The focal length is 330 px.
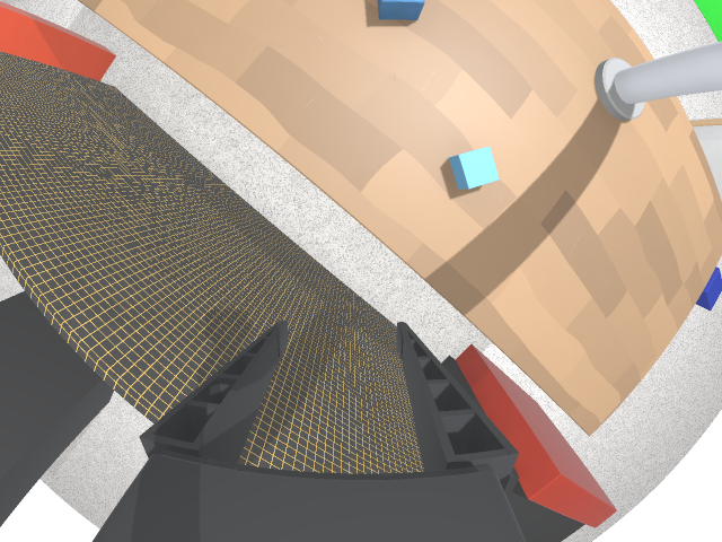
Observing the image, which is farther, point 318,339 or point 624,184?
point 318,339

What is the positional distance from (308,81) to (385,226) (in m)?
0.183

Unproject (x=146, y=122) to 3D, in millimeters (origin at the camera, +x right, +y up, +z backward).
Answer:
(-866, 598, -1033)

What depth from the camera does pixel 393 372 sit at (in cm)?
91.4

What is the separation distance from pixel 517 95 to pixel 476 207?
0.488 feet

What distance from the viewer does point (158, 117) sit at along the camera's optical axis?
112.3 centimetres

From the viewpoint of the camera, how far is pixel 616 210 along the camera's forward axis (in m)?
0.355

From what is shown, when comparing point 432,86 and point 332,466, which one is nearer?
point 432,86

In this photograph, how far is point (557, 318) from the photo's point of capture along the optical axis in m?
0.392

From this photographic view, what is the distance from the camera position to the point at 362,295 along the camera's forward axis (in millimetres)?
1340

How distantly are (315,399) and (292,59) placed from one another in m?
0.514

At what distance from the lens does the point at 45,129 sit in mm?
443

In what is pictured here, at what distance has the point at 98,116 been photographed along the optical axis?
71.4cm

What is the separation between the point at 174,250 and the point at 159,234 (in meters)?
0.049

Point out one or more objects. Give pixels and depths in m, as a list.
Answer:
- block (474, 168): 0.307 m

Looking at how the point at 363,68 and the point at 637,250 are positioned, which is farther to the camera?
the point at 637,250

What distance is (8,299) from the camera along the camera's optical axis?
90.4 centimetres

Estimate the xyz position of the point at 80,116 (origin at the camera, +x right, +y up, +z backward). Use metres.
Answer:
(-0.794, 0.436, -0.617)
